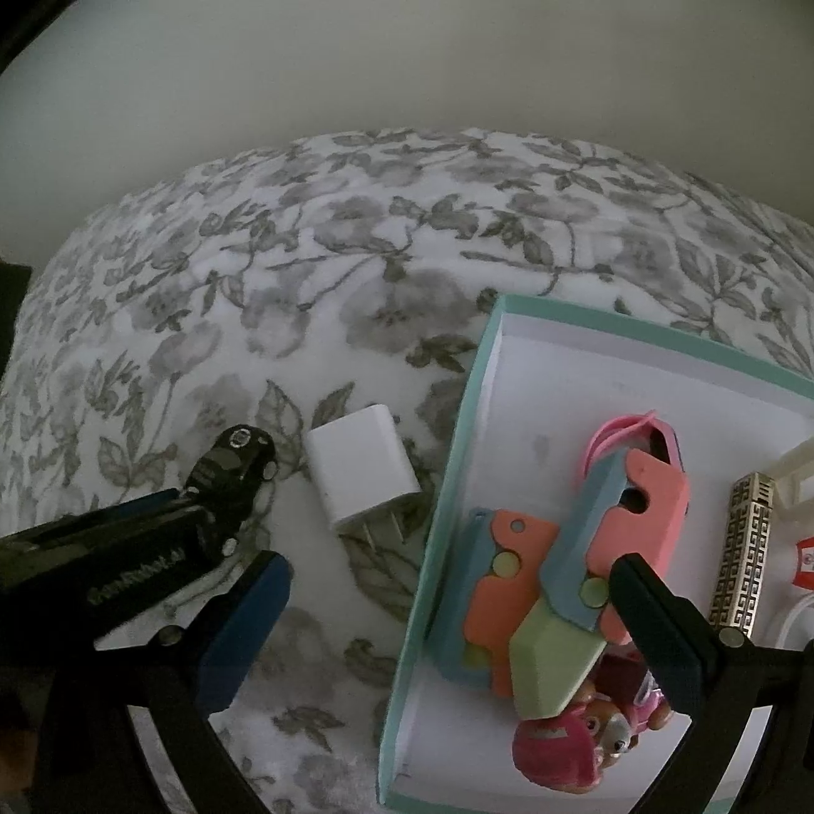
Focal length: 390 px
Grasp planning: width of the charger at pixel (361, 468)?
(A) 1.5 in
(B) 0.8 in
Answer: (A) 1.5 in
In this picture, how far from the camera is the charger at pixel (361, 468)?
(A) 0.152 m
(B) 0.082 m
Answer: (A) 0.152 m
